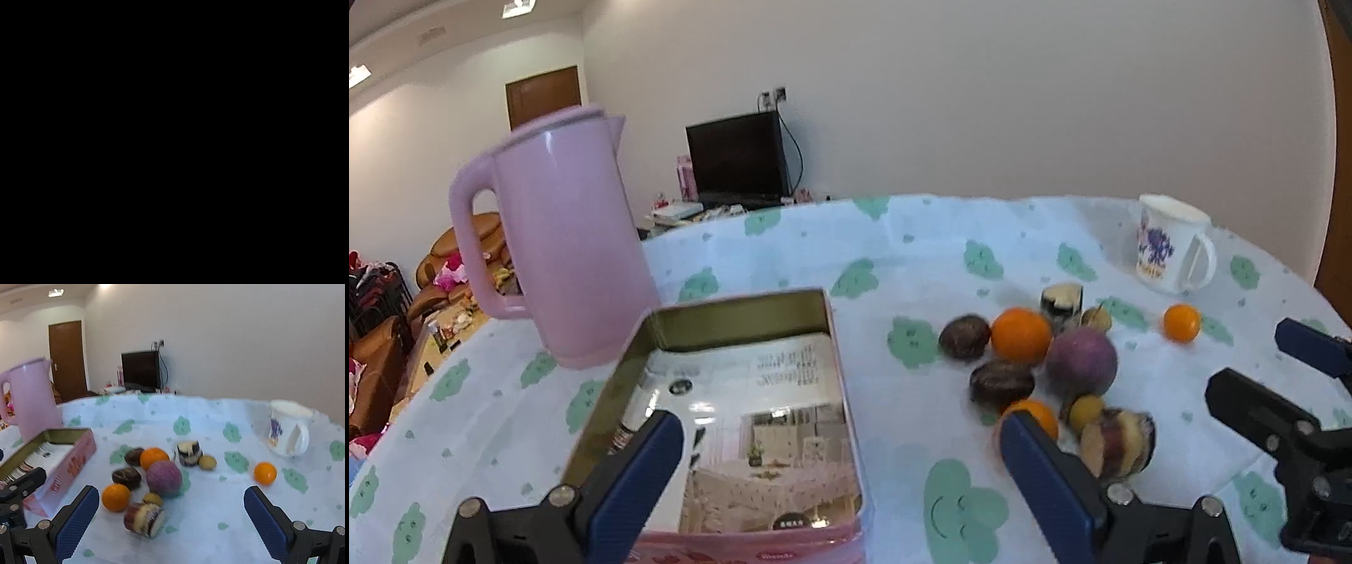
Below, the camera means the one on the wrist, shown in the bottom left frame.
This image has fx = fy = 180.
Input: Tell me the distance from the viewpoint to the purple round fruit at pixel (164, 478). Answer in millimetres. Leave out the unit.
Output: 210
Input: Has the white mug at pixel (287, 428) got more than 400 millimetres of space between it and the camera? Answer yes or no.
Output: No.
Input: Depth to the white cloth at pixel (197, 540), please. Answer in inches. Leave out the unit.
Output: 6.5
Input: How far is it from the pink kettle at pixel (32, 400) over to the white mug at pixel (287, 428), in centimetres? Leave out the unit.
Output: 59.4
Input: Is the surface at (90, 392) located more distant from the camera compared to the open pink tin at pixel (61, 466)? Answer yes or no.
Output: Yes.
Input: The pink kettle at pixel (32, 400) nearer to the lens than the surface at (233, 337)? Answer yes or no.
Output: Yes.
